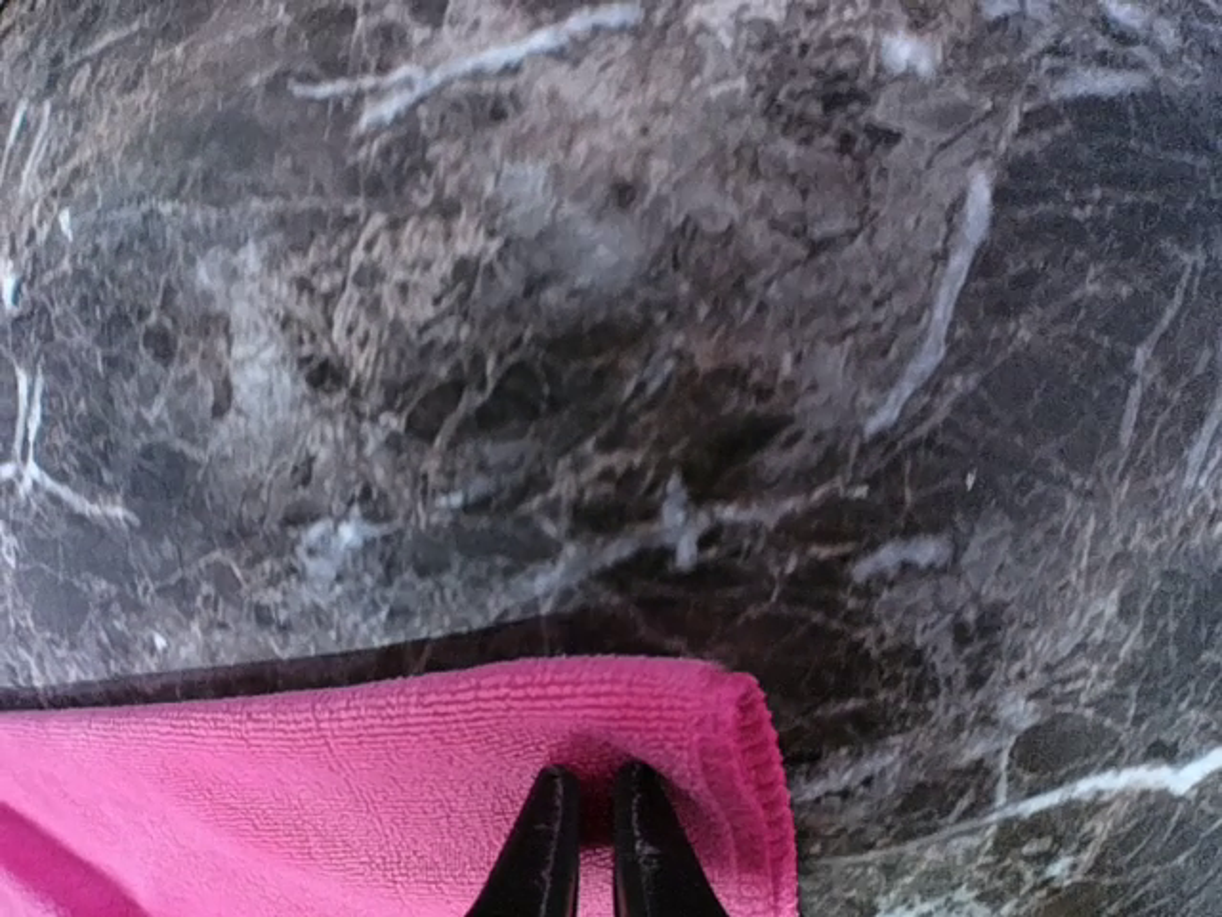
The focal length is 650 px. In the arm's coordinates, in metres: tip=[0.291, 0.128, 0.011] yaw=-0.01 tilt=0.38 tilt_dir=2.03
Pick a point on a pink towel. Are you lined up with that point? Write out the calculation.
Pink towel: pixel (367, 801)
Where the gripper would land: (600, 778)
Gap right in the picture ≈ -0.043 m
Gap up in the picture ≈ -0.011 m
Picture right, in the arm's axes = (cos(yaw), sin(yaw)) = (cos(-0.01), sin(-0.01)) = (1.000, -0.010)
Picture up, in the arm's axes = (-sin(yaw), cos(yaw)) = (0.010, 1.000)
Move = gap right × picture right + gap up × picture up = -0.043 × (1.000, -0.010) + (-0.011) × (0.010, 1.000) = (-0.043, -0.011) m
New position = tip + move = (0.291, 0.128) + (-0.043, -0.011) = (0.248, 0.117) m
Length of the move = √((-0.043)² + (-0.011)²) = 0.044 m
Lined up (within 0.02 m)? 0.044 ≥ 0.02, so no
